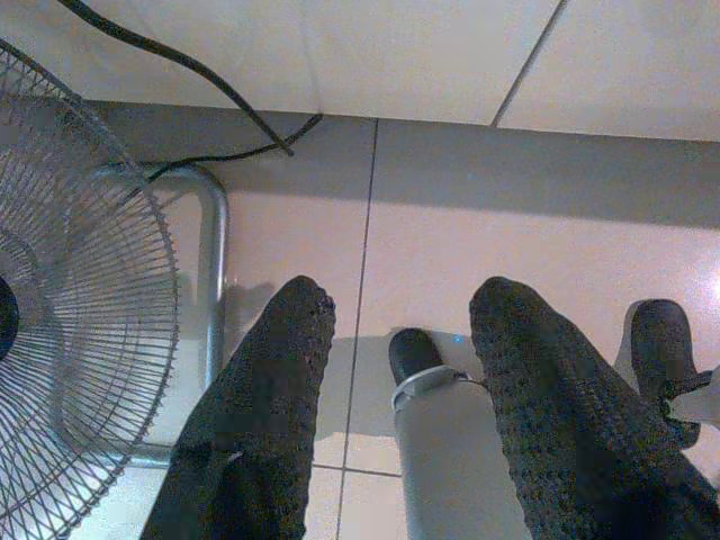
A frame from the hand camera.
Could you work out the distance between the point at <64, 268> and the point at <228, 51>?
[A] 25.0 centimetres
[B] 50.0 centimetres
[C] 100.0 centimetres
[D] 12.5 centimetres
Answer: A
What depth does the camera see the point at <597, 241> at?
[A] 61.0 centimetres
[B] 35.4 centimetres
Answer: A
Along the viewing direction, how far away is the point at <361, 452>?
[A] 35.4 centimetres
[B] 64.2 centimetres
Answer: B
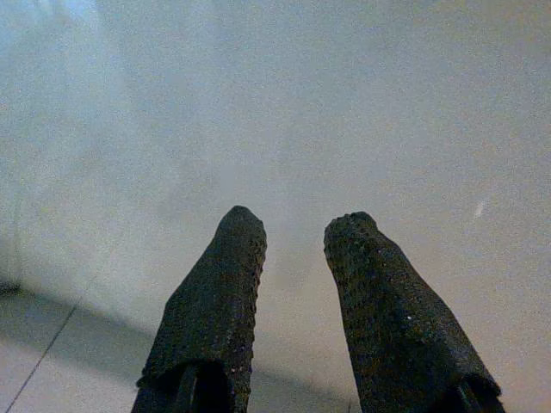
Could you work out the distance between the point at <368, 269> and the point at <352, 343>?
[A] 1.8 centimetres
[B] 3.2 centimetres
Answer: A
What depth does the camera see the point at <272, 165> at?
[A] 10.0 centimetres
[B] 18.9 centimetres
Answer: B
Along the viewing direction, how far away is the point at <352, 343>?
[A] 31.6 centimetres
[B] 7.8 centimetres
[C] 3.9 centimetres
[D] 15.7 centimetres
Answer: B
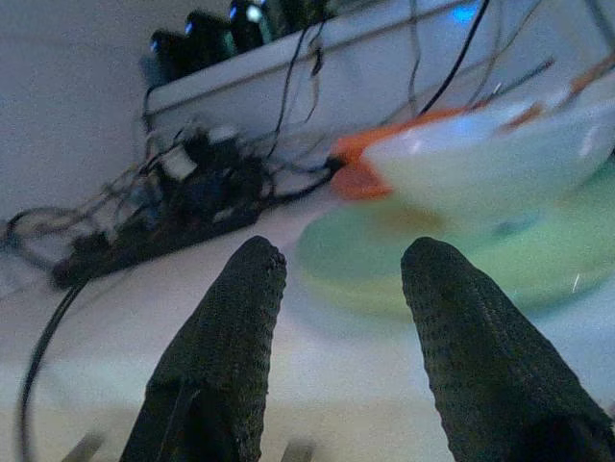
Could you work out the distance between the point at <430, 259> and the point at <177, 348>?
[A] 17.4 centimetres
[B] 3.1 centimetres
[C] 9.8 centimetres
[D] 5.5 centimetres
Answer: D
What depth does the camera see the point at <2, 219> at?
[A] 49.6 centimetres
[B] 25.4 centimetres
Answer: A
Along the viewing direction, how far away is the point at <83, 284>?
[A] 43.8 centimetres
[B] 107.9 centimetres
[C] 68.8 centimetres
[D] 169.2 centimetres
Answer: A
